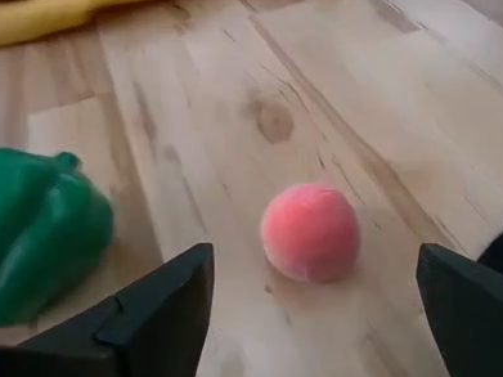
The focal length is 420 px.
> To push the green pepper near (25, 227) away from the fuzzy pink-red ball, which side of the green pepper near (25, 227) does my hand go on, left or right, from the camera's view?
right
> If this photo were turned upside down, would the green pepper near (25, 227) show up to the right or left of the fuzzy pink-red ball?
right
